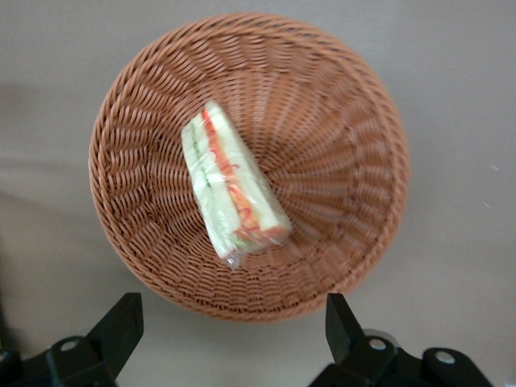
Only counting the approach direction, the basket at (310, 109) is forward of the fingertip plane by 16 cm.
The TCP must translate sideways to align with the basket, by 6 cm right.
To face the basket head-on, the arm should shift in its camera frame up.
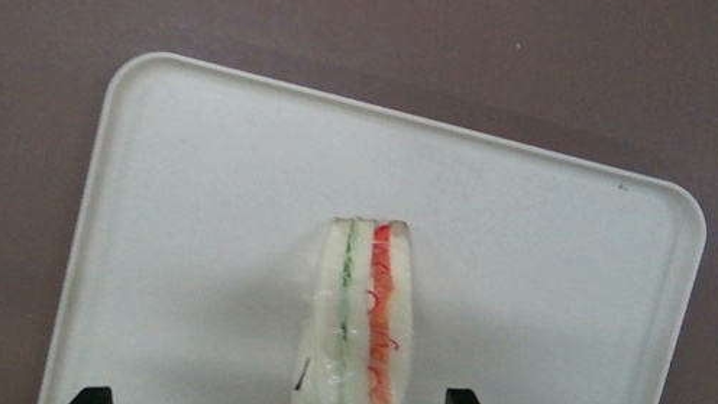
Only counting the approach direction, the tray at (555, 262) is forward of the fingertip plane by 19 cm.
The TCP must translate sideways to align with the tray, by 16 cm right.
